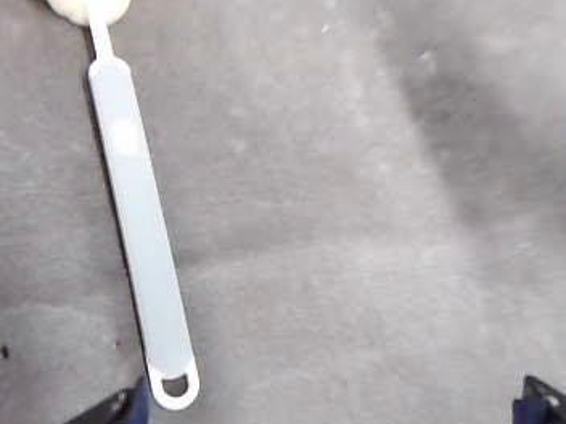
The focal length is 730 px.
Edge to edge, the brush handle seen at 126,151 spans 2 cm.
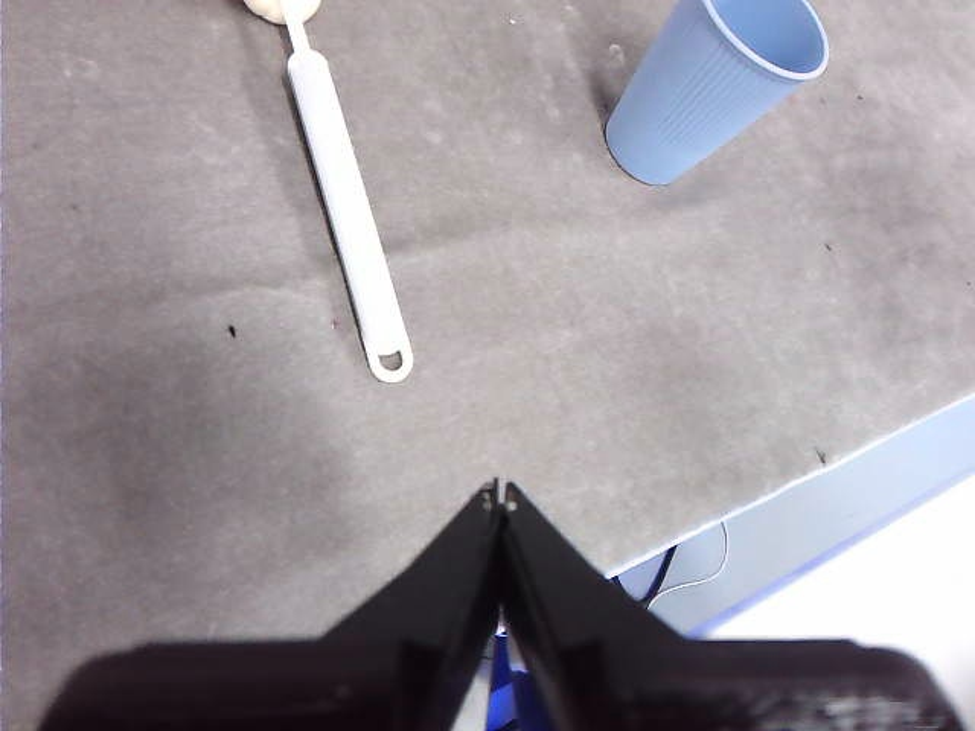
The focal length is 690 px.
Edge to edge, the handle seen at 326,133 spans 2 cm.
